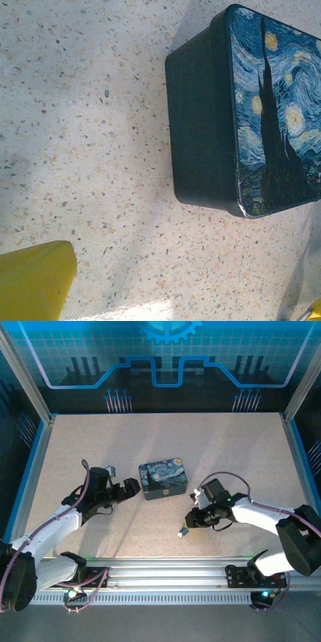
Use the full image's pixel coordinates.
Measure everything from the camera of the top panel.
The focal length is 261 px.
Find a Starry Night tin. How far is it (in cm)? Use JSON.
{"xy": [293, 113], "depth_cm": 18.3}
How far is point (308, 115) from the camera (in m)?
0.194
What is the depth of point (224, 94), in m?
0.152
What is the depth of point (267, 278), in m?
0.271
